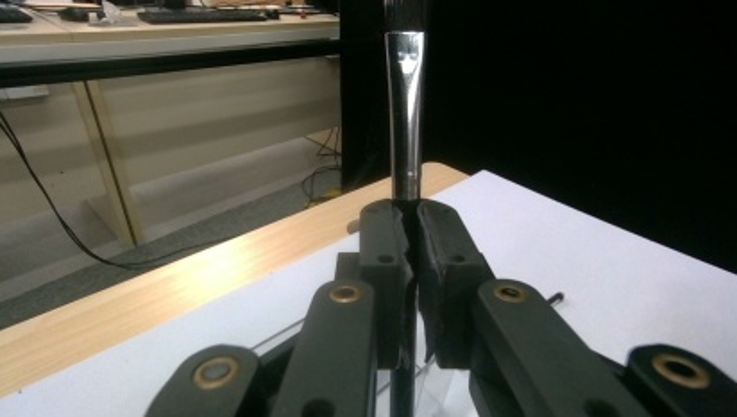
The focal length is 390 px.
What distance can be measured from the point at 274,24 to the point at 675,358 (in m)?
1.55

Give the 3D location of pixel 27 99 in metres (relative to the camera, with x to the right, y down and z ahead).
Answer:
(-0.895, -0.287, 1.013)

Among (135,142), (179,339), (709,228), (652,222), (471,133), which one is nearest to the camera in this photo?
(179,339)

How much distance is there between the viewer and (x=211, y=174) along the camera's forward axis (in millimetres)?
1848

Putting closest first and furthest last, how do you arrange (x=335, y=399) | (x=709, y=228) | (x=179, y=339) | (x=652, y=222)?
(x=335, y=399)
(x=179, y=339)
(x=709, y=228)
(x=652, y=222)

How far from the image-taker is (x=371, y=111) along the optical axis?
4.609 feet

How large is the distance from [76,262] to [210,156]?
572 millimetres

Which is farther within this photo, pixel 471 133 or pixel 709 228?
pixel 471 133

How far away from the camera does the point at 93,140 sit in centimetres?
116.7

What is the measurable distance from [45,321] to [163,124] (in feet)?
3.63

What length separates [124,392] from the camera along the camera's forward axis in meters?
0.28

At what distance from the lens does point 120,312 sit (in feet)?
1.19

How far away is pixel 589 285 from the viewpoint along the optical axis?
413 mm

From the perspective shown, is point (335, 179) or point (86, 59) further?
point (335, 179)

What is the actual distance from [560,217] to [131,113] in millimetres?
1264

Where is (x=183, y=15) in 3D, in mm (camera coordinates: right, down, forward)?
(-644, -672, 1340)

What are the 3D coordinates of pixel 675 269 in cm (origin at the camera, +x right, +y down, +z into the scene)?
(35.5, 7.0, 44.5)

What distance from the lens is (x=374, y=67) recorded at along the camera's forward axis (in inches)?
51.97

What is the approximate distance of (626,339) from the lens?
35.3 cm

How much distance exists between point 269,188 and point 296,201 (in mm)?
145

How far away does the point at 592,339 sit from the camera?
351 millimetres

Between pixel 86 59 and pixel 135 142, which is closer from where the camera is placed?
pixel 86 59

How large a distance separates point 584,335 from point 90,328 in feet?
1.47
